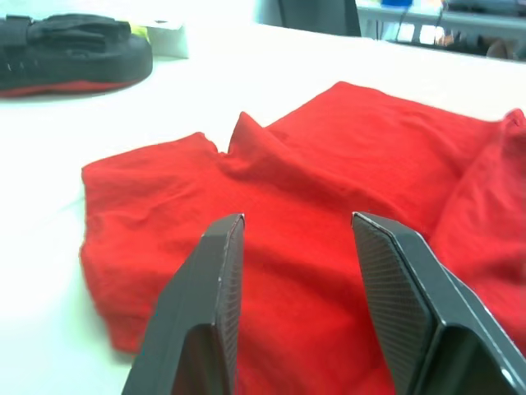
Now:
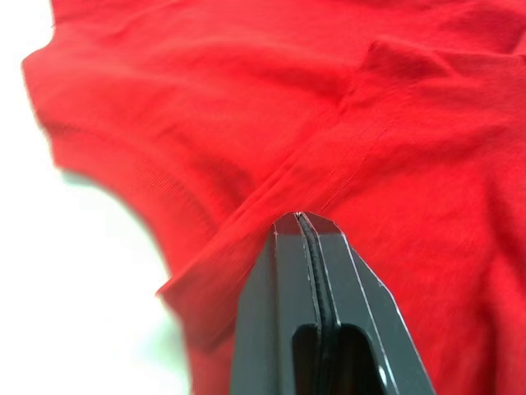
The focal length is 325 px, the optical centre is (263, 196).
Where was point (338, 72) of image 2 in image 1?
[318, 270]
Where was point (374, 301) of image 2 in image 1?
on the gripper
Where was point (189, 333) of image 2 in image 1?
out of view
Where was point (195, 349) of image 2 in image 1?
out of view
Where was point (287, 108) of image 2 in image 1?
[286, 296]
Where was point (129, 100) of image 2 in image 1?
[164, 282]
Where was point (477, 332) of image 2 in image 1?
out of view
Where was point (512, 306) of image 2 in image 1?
out of view
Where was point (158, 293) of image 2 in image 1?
out of view
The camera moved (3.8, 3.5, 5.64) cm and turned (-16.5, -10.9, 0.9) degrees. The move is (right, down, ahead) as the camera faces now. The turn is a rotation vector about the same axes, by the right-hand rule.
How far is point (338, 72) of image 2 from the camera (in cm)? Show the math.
In image 1: (318, 270)
Lens distortion: small
Without the rotation = (318, 270) rotated by (16.5, 10.9, -0.9) degrees = (383, 175)
Parallax in y = 175 - 72 = 103 px
Pixels from centre = 175 - 196 = -21 px
Depth = (focal length * move down - pixels from centre * move ahead) / parallax = (325 * 3.5 - (-21) * 5.64) / 103 = (1137.5 - (-118.44)) / 103 = 1255.94 / 103 = 12.2 cm
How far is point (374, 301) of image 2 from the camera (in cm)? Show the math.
In image 1: it moves with the camera, so can't triangulate
Depth by eye ~ 6.1 cm
